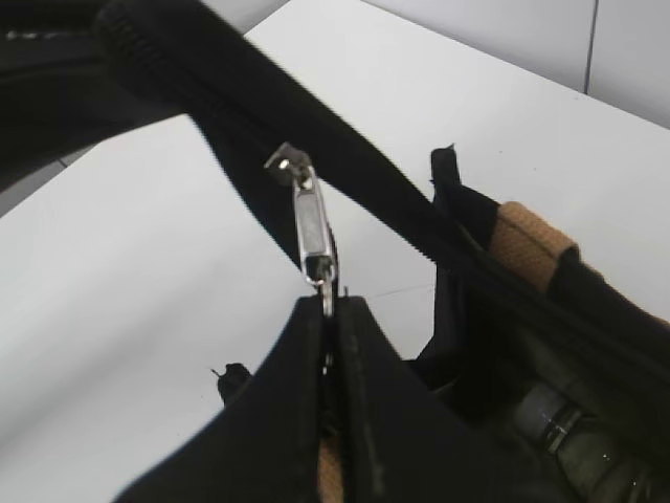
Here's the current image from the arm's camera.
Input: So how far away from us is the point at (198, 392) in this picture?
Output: 37 centimeters, roughly.
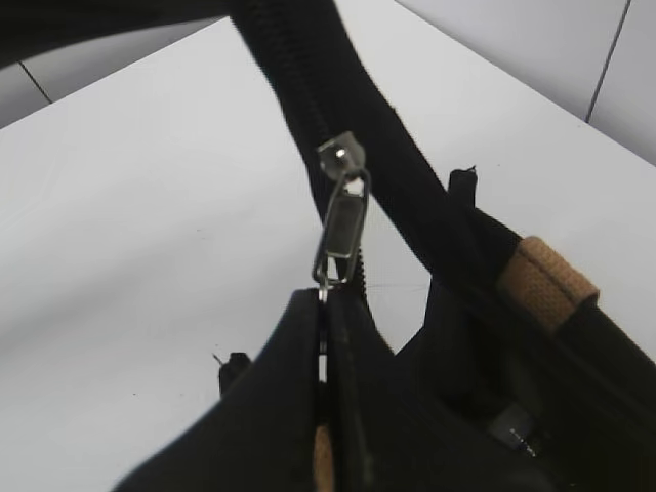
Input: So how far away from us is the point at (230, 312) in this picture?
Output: 37 centimeters, roughly.
